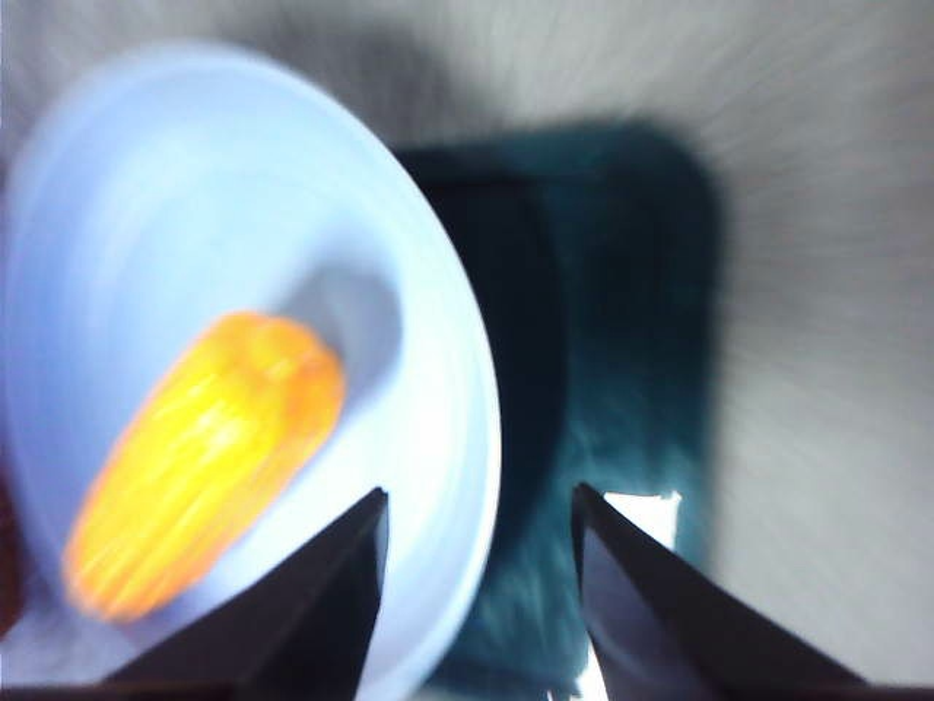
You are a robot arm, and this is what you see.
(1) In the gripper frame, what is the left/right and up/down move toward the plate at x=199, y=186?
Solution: 3.6 inches left, 1.7 inches up.
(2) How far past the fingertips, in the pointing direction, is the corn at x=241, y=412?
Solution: 1.8 inches.
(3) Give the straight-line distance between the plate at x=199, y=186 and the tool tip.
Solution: 6.0 inches.
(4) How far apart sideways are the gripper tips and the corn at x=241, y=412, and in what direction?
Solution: 2.4 inches left.
